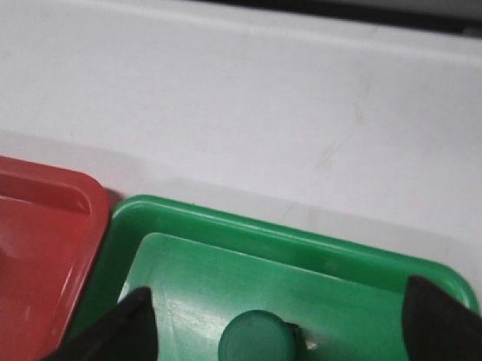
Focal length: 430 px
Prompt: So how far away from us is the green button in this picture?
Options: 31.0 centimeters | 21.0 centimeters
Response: 21.0 centimeters

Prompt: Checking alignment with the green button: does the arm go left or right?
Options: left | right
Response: left

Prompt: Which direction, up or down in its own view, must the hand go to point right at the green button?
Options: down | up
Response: down

